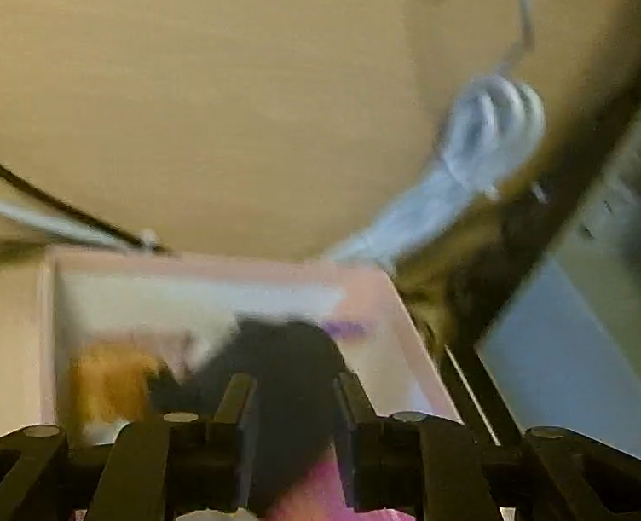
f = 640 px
How far is the spot at pixel (580, 262) from me, looking through this camera (cm)? Roughly is fine. Digits only.

36

From where this photo was taken, how far away is the spot at pixel (24, 512) (cm)? Roughly is fine. Digits only.

7

Along the viewing direction, how far away is the spot at pixel (127, 509) (cm)? Roughly is fine. Digits only.

7

What distance separates the spot at pixel (576, 481) from the camera (cm)? Roughly is fine. Digits only.

8

the spot at pixel (447, 478) further than 4 centimetres from cam

Yes

What depth would a depth sensor at the camera report for the spot at pixel (360, 142) (cm)? Roughly is fine. Digits only.

39

what depth is the spot at pixel (572, 108) at
In cm, please. Roughly is fine. Digits only.

43

Measure the straight-line distance from the spot at pixel (576, 481) to the spot at pixel (24, 512). In cm, please. Roughly is fine. Digits only.

7

